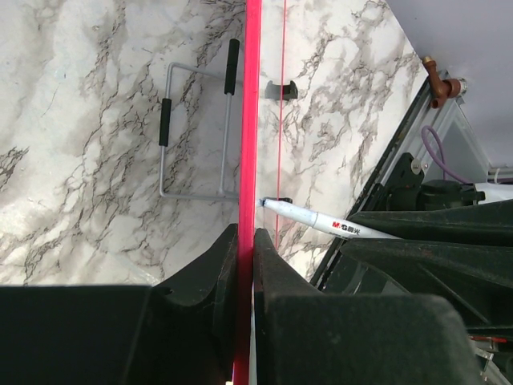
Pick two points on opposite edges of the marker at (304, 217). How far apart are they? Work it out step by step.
True size: about 6.0 cm
Opposite edges: (262, 204), (372, 238)
Size in pixels = sqrt((372 - 262)^2 + (238 - 204)^2) = 115 px
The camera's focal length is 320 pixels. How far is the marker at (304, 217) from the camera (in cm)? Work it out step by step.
Distance = focal length * true size / size in pixels = 320 * 6.0 / 115 = 16.7 cm
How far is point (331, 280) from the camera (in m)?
0.49
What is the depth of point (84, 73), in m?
0.32
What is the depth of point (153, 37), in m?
0.35
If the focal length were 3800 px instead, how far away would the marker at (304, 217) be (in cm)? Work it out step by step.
Distance = focal length * true size / size in pixels = 3800 * 6.0 / 115 = 198.3 cm
